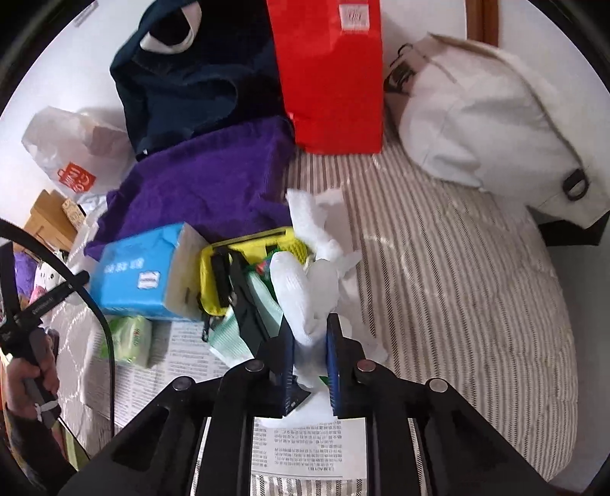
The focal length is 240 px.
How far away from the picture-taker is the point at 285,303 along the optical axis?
11.5cm

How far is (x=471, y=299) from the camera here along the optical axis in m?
0.164

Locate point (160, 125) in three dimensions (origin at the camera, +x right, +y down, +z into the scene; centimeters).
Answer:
(-29.8, -25.7, 37.2)

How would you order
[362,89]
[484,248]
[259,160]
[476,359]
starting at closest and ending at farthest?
[476,359]
[484,248]
[362,89]
[259,160]

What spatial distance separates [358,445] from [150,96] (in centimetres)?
63.8

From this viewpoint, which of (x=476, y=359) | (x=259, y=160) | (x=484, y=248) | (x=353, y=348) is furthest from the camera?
(x=259, y=160)

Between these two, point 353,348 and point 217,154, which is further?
point 217,154

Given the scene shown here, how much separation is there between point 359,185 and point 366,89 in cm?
11.2

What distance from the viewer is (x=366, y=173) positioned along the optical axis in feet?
0.881

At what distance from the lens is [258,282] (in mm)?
170

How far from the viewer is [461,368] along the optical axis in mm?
136

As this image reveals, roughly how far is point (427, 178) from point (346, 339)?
9.19 inches

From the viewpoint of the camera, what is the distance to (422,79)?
0.660ft

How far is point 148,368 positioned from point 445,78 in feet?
1.431

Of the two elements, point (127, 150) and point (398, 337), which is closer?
point (398, 337)

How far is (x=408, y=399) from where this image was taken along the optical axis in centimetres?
6.1

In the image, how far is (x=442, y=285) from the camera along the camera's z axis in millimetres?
178

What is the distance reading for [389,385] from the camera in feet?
0.210

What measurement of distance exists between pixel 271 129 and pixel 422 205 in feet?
0.766

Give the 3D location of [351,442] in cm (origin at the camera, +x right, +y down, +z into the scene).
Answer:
(3.2, 13.9, 12.4)

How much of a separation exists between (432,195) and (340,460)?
0.269 m

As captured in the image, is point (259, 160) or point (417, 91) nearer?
point (417, 91)

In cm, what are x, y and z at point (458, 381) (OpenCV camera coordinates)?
(11.8, 10.1, 13.1)
